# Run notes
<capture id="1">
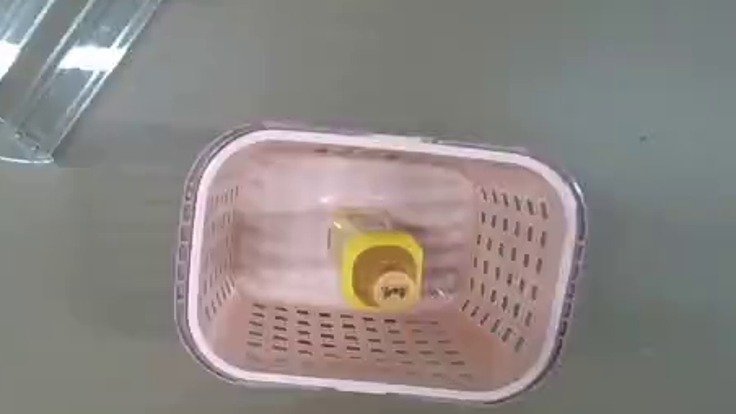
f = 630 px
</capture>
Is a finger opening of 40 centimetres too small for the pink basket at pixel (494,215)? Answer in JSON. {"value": false}
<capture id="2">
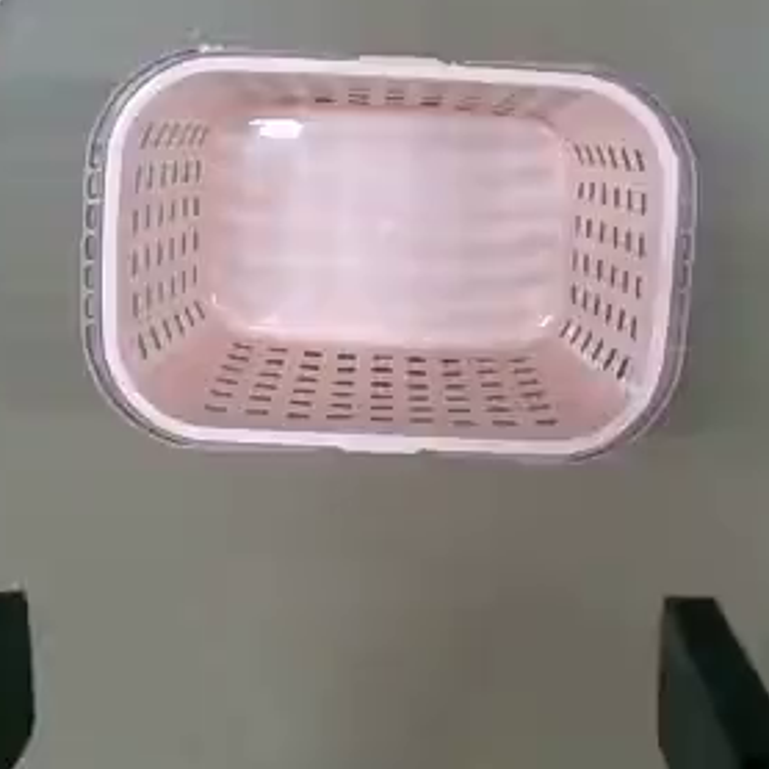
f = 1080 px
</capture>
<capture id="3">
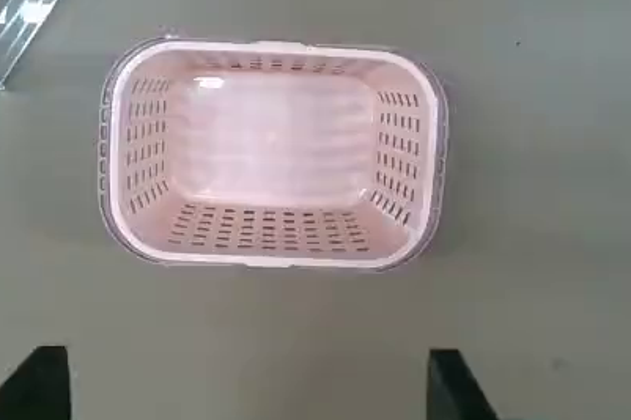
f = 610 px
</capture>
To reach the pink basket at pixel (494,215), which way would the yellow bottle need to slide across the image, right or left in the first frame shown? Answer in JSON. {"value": "right"}
